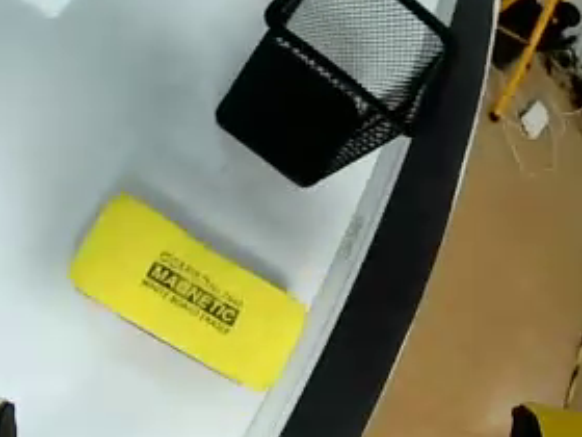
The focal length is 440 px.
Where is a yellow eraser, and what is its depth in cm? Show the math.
Location: (140, 265)
Opposite edges: (90, 233), (287, 357)
Span in the image = √((287 - 90)² + (357 - 233)²) = 233 px
Actual span ≈ 10.8 cm
Depth = focal length · actual span / span in the image = 440 · 10.8 / 233 = 20.4 cm
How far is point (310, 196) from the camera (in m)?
0.26
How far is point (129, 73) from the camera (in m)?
0.23
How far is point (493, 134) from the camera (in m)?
1.50
